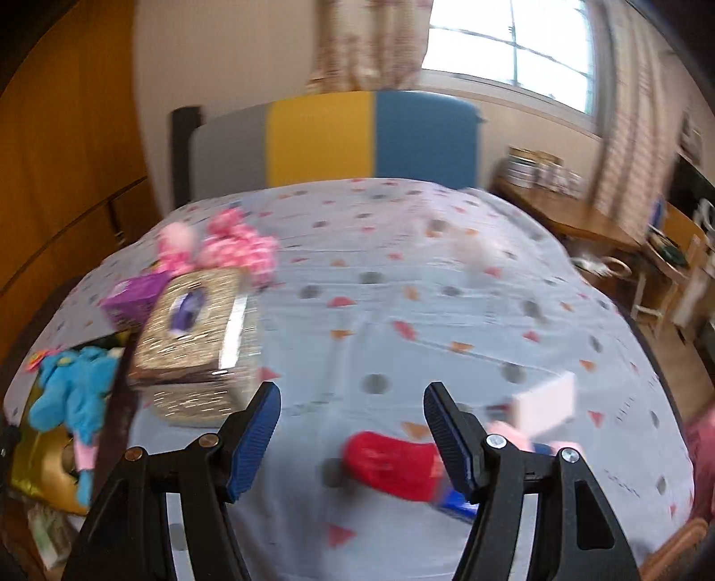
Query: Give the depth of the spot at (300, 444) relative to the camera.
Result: Approx. 25.4 cm.
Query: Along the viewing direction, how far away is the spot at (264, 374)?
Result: Approx. 31.9 cm.
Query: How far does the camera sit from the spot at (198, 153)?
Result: Approx. 87.1 cm.
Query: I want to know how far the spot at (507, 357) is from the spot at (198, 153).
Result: Approx. 124.1 cm.
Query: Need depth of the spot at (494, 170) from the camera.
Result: Approx. 103.1 cm.
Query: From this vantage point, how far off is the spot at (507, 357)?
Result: Approx. 32.6 cm.
